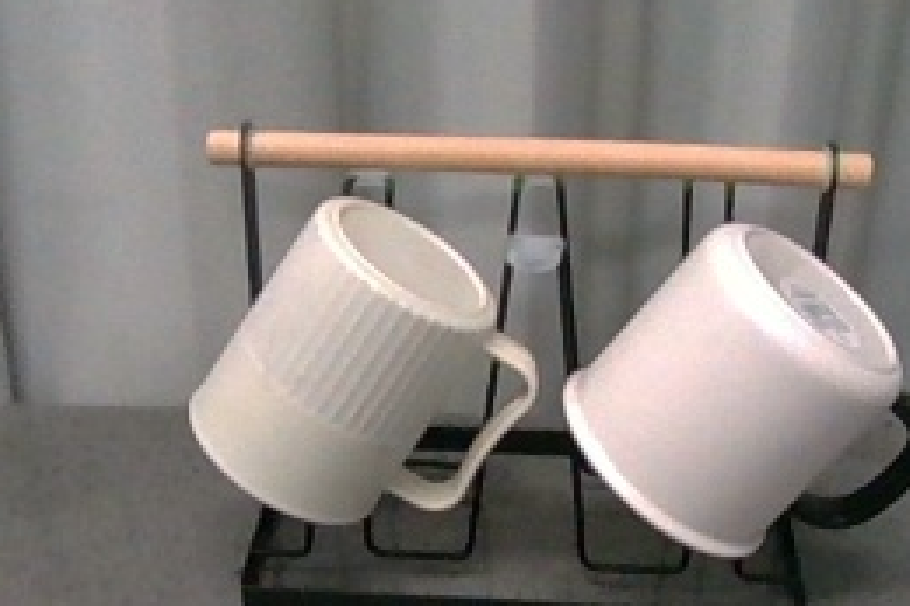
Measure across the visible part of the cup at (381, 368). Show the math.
Real size ≈ 11.5 cm
Edge pixels: (283, 513), (459, 255)
Apparent size = √((459 - 283)² + (513 - 255)²) = 312 px
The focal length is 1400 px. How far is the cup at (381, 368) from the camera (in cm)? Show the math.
Distance = focal length · real size / apparent size = 1400 · 11.5 / 312 = 51.6 cm
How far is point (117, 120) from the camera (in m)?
0.638
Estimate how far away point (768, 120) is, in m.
0.635
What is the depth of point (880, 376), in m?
0.469
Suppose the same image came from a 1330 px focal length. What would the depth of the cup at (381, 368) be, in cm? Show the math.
Distance = focal length · real size / apparent size = 1330 · 11.5 / 312 = 49.0 cm
